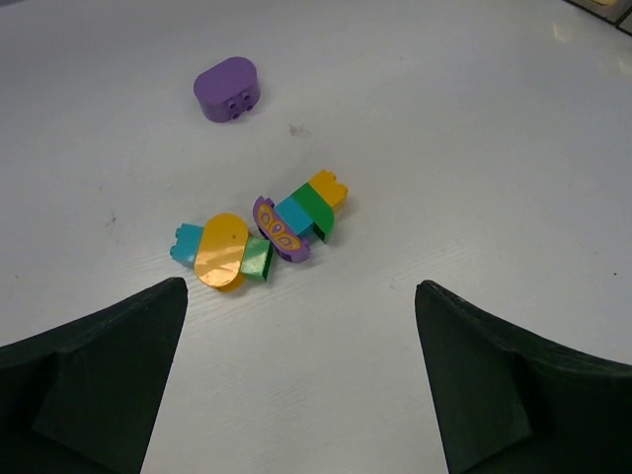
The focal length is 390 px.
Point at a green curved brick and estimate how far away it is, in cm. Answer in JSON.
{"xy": [306, 195], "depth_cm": 33.1}
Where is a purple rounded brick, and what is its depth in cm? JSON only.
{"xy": [227, 91], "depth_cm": 35.5}
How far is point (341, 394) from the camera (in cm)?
32.0
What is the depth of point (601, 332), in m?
0.336
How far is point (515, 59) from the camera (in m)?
0.409
